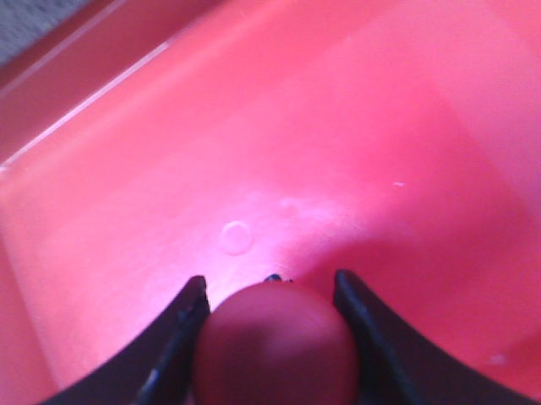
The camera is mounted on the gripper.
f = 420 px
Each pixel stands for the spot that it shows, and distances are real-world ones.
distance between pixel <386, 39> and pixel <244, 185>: 91 mm
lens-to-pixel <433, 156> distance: 172 mm
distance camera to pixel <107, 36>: 196 mm
